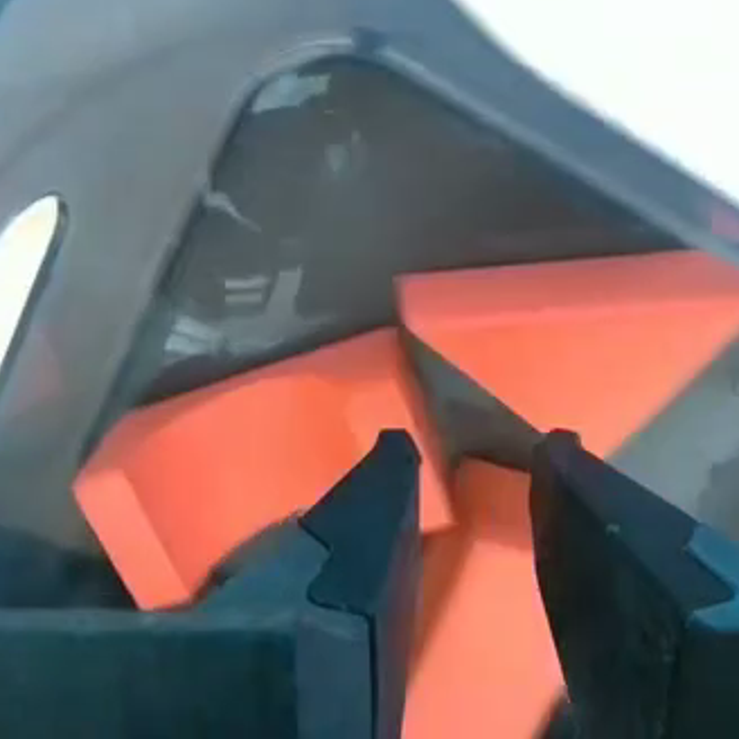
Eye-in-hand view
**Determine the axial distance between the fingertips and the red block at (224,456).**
Roughly 0.8 in.

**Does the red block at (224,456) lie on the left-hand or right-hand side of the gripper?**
Left.

